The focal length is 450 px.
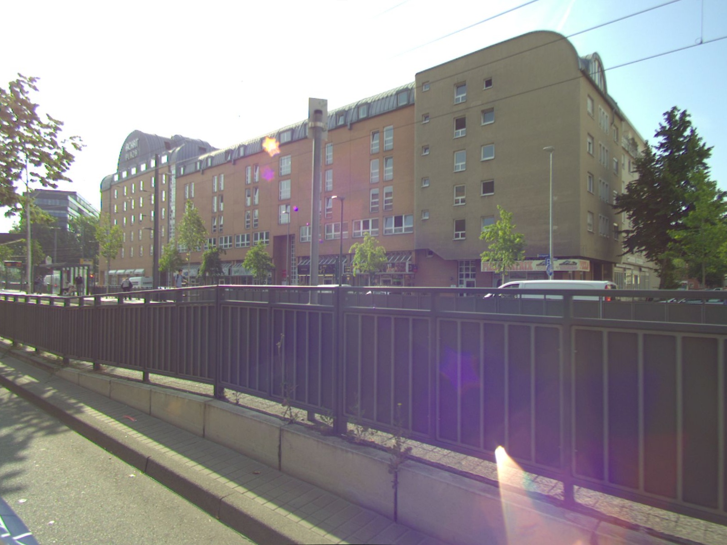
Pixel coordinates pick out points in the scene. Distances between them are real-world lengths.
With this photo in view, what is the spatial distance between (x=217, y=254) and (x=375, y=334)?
4153cm

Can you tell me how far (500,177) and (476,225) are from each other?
12.7 ft

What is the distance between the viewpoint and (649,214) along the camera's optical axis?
33941mm

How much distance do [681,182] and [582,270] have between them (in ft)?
39.0

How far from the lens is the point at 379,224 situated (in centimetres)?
4271

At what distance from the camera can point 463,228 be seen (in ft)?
129

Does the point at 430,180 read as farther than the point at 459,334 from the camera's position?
Yes

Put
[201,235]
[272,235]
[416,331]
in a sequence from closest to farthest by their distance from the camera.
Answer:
[416,331] < [201,235] < [272,235]

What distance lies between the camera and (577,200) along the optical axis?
31.2 metres

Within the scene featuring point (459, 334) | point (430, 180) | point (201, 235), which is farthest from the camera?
point (430, 180)

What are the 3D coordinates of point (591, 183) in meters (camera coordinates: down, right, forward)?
(-6.31, 16.65, 33.91)

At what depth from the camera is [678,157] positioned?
3299 cm

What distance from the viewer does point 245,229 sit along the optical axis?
56859 millimetres

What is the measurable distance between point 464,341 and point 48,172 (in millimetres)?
10705

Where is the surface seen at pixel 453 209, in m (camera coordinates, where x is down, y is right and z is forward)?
(-4.97, 7.24, 37.06)

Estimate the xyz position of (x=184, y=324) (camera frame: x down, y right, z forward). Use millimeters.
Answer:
(1980, -7075, 17638)

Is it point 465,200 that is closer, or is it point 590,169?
point 590,169

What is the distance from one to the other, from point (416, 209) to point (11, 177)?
32276 millimetres

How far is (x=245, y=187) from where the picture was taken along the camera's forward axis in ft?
186

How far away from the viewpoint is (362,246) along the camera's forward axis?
35.6 meters

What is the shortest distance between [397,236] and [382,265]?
19.7 ft

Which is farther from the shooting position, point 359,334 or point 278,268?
point 278,268

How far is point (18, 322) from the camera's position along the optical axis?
791 centimetres
